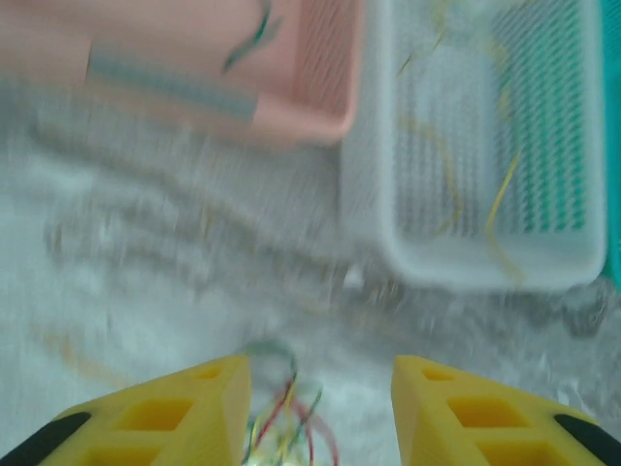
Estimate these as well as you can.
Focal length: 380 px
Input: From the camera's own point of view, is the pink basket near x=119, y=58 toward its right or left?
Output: left
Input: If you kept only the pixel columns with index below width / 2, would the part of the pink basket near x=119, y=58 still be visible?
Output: yes
